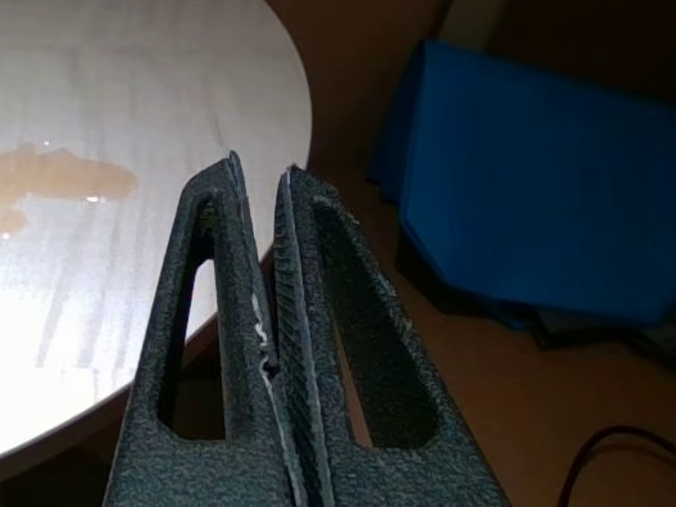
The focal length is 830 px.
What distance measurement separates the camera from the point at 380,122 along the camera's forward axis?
1007 millimetres

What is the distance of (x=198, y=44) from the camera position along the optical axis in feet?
1.79

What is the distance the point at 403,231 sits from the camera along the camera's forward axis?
2.833 ft

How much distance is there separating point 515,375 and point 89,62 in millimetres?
476

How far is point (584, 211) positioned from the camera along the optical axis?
2.702 feet

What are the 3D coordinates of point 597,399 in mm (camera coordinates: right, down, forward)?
(222, 128, 776)

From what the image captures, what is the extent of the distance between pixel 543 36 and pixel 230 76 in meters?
0.46

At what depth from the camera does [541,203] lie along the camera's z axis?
2.678 ft

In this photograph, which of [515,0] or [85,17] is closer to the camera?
[85,17]

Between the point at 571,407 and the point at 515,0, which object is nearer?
the point at 571,407

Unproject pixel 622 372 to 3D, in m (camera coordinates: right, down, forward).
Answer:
(0.251, 0.107, 0.800)

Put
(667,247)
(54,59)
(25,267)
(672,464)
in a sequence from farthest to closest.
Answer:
(667,247)
(672,464)
(54,59)
(25,267)

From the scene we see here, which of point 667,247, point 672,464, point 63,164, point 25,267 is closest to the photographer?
point 25,267

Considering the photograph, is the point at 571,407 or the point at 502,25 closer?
the point at 571,407

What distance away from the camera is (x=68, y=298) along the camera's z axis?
380 millimetres

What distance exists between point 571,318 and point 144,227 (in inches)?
19.78

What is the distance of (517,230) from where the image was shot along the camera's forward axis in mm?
805

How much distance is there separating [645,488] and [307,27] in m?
0.54

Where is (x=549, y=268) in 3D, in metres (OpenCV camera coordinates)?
(0.190, 0.013, 0.804)

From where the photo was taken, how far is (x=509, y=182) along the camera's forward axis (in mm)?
813

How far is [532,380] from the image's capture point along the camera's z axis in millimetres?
781

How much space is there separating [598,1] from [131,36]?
50.3 centimetres

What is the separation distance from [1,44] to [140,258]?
0.724ft
